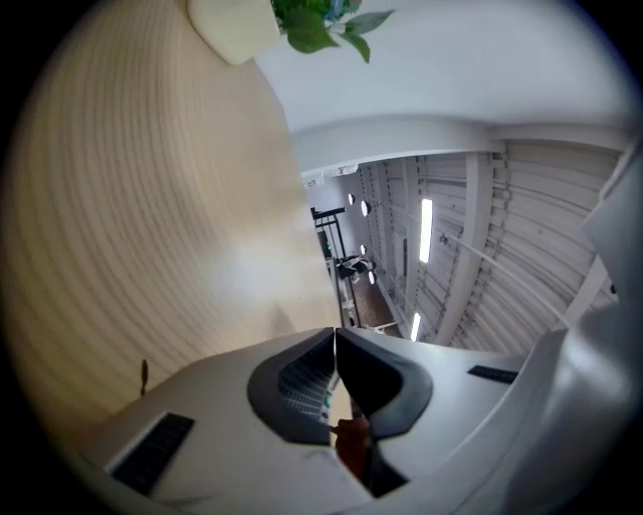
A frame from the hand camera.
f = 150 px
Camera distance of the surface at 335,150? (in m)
0.933
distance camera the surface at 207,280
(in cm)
7.1
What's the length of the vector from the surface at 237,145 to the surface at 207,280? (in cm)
13.5
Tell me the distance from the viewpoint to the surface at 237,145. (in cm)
11.8
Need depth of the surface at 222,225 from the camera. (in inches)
3.6
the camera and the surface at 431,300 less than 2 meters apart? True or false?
False
